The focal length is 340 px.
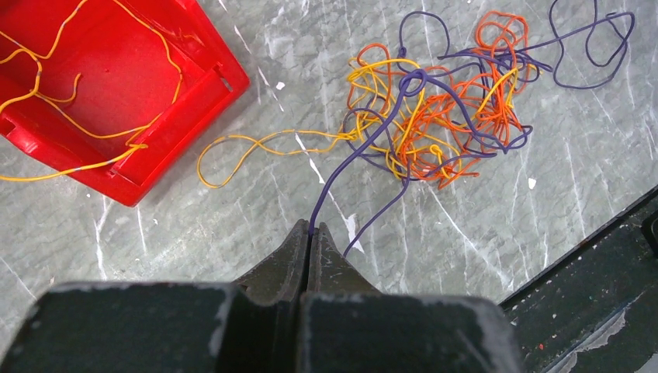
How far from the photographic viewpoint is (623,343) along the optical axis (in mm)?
303

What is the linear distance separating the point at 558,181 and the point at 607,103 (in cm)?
10.4

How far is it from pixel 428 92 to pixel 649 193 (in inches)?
10.43

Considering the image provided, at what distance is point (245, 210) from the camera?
0.260 meters

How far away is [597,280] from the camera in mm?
311

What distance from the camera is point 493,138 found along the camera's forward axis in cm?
29.8

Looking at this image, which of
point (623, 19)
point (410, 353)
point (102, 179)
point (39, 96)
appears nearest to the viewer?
point (410, 353)

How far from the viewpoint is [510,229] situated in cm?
30.1

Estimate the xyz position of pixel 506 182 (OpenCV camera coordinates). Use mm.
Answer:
(163, -6, 305)

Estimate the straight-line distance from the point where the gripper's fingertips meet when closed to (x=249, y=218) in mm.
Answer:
123

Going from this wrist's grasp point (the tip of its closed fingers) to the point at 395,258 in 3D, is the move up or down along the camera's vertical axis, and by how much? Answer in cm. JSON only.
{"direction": "down", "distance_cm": 4.0}

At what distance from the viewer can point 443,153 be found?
29.5 cm

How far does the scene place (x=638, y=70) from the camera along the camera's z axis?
0.348m

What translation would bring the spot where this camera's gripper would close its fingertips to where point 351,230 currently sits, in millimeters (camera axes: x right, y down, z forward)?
(25, 16, 124)

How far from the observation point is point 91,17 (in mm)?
248

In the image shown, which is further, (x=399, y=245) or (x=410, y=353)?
(x=399, y=245)

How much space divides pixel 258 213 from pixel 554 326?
28.0 cm

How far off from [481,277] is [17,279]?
1.156 ft

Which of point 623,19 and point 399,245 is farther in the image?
point 623,19

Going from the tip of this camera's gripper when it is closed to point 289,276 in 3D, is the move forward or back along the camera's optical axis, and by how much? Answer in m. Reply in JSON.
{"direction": "back", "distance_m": 0.064}

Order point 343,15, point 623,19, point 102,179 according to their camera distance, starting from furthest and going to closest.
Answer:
point 623,19 > point 343,15 > point 102,179

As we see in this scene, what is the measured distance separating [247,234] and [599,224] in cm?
32.9

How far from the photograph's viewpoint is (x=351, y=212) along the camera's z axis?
275 millimetres

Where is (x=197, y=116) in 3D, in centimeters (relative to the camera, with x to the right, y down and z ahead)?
(-8.8, -4.8, 22.4)

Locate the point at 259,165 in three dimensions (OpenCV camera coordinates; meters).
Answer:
(-0.054, -0.018, 0.265)

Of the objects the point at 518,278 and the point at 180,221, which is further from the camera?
the point at 518,278

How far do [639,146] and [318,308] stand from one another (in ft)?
1.457
